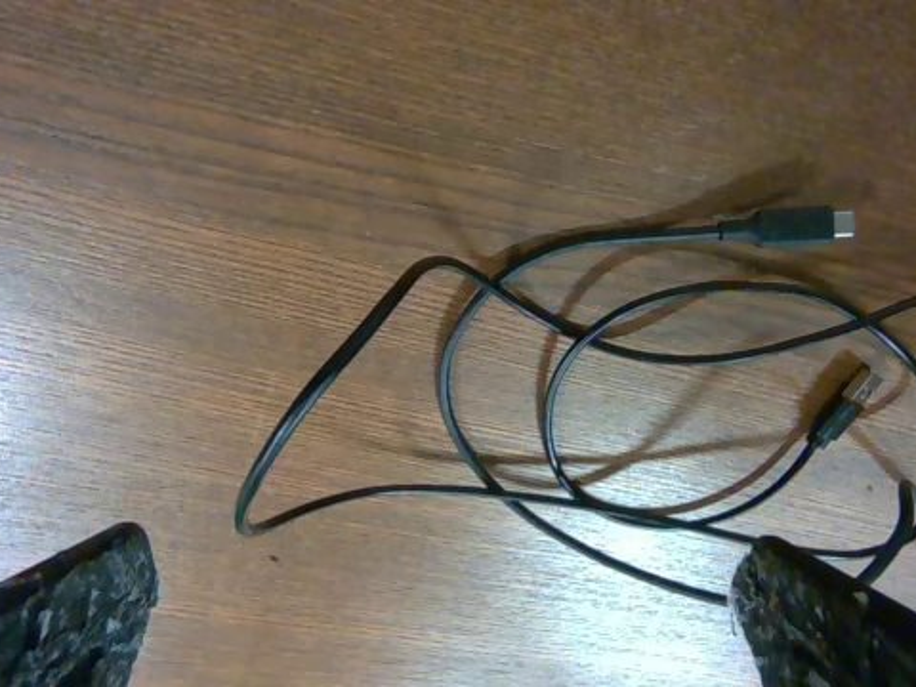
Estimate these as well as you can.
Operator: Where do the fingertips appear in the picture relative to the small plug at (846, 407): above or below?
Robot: In the picture, the fingertips are below the small plug at (846, 407).
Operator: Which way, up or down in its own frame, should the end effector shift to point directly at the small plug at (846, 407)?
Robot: Shift down.
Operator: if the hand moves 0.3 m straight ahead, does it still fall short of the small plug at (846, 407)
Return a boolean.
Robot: False
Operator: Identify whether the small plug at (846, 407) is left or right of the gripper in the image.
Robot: Right for the small plug at (846, 407).
